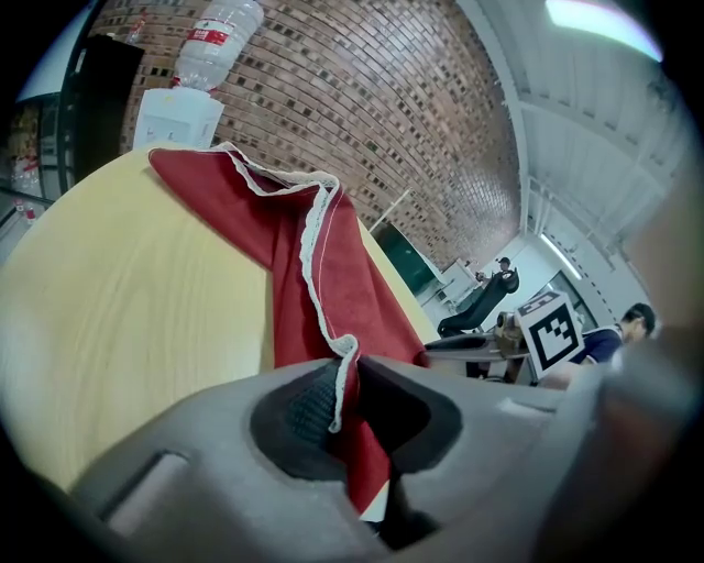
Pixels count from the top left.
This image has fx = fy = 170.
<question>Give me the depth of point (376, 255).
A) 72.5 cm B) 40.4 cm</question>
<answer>B</answer>
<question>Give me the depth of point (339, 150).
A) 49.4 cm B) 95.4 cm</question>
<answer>B</answer>
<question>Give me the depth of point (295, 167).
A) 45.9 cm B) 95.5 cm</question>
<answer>B</answer>
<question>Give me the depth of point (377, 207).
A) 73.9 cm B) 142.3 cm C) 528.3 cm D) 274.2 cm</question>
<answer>B</answer>
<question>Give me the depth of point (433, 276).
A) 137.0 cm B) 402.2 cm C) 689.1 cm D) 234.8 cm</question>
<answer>A</answer>
